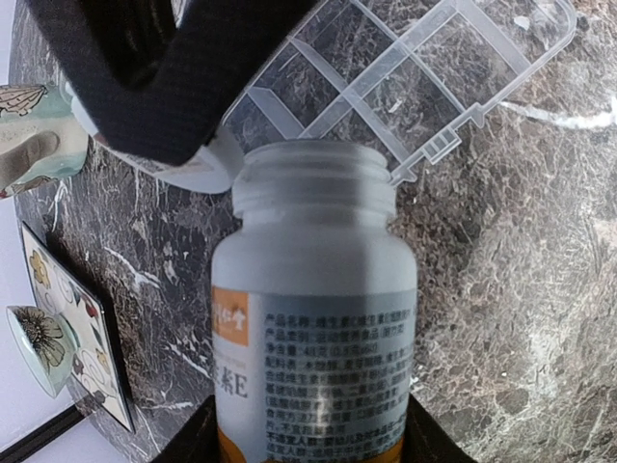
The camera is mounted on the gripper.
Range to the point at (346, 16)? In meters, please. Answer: 0.106 m.
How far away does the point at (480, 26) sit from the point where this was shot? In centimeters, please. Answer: 8.5 cm.
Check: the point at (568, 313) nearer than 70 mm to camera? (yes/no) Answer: No.
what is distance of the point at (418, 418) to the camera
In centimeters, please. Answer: 6.6 cm.
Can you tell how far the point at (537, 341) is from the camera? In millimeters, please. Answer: 104 mm.
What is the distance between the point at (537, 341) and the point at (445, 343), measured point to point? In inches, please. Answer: 1.6 in.
